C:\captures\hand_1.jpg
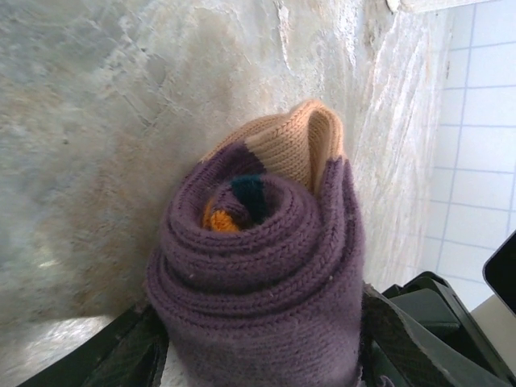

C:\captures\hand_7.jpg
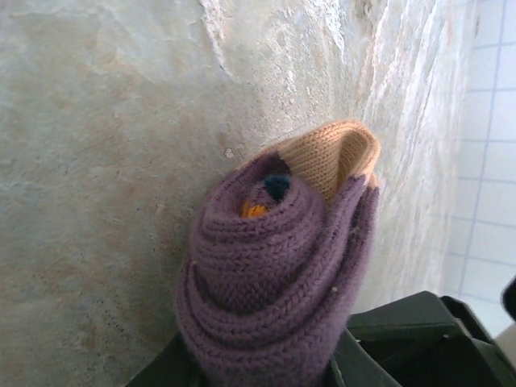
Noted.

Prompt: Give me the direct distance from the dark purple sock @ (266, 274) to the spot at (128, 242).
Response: Straight line: 4.0cm.

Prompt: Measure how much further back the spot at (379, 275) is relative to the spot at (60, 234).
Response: Approximately 17.3cm.

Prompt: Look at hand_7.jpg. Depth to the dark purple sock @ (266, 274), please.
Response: Somewhere near 5.9cm.

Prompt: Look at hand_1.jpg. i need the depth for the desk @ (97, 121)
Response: It's roughly 7.5cm from the lens.

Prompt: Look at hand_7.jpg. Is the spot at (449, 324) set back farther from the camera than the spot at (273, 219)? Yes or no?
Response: yes

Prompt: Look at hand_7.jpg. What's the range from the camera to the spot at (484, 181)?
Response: Roughly 50.4cm.

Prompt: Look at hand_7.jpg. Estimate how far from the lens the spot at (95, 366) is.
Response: 7.7cm.

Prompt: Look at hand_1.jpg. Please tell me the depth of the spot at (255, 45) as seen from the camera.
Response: I'd say 11.8cm.

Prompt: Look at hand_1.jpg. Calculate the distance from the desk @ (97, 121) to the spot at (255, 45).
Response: I'd say 6.8cm.

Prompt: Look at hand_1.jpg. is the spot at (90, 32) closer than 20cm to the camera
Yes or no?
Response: yes

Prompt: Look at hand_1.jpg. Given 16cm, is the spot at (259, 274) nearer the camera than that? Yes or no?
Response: yes

